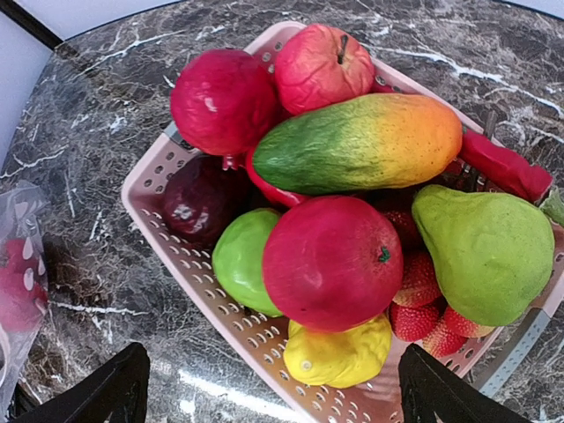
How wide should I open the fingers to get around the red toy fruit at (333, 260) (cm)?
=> About 7.4 cm
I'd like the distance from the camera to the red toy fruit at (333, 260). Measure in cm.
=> About 13.4 cm
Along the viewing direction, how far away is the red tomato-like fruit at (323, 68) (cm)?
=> About 15.8 cm
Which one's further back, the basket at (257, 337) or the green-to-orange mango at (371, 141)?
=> The basket
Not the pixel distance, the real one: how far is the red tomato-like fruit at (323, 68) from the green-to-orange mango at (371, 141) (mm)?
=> About 58 mm
